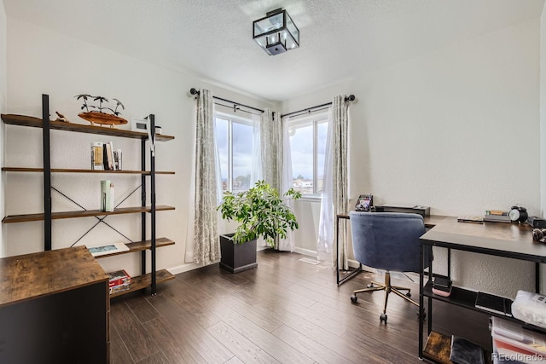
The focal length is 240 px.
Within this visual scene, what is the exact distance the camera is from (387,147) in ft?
9.41

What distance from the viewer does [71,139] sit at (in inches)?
87.7

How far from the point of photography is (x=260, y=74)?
3.01 metres

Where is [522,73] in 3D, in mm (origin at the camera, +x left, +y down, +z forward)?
(-2159, -937, 2074)

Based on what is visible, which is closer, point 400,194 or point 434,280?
point 434,280

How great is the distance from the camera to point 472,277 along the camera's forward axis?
2311mm

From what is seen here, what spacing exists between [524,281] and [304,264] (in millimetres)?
2117

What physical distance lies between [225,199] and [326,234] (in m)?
1.52

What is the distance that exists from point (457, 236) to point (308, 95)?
279cm

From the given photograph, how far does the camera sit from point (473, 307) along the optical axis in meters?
1.41

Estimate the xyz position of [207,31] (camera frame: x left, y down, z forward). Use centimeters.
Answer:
(58, -134, 214)

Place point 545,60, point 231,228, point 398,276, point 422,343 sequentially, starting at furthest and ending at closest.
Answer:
point 231,228, point 398,276, point 545,60, point 422,343

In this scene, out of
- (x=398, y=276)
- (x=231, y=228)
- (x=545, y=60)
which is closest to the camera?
(x=545, y=60)

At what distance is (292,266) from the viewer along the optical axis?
10.5 feet

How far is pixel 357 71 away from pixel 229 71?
1.57 metres

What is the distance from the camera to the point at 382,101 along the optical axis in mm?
2895

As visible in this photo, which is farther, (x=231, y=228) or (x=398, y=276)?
(x=231, y=228)

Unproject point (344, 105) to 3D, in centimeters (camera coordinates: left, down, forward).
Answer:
(-93, -100, 311)

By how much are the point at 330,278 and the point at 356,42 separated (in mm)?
2530

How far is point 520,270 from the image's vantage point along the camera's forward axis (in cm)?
207

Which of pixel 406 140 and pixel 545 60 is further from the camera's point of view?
pixel 406 140

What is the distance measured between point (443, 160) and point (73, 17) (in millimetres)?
3591

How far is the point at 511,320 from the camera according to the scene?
1.26m
